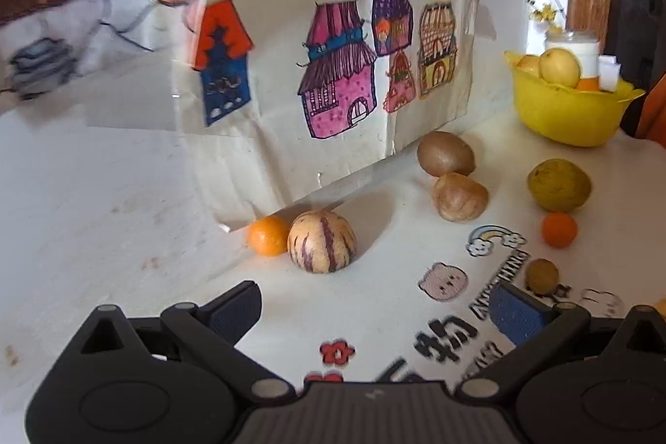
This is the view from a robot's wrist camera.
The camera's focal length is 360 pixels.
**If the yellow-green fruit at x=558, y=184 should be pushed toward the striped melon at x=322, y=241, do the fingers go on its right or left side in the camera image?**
Right

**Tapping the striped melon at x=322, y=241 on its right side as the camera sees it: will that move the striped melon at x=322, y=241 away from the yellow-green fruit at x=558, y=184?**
Yes

